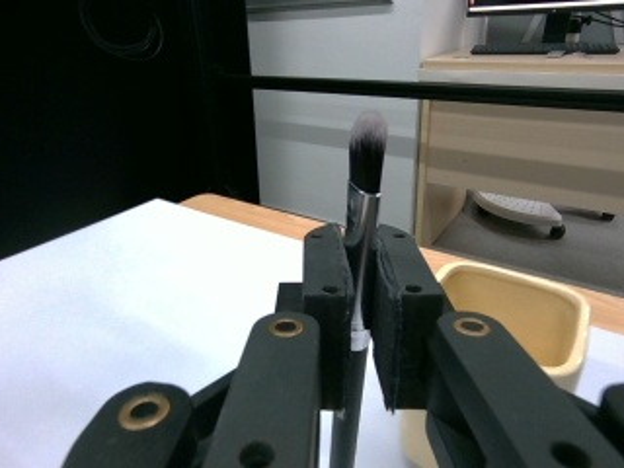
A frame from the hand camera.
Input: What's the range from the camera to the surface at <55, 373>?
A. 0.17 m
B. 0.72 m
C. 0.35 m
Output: C
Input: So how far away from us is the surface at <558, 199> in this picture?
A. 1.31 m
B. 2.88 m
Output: A
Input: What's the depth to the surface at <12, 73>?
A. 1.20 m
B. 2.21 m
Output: A
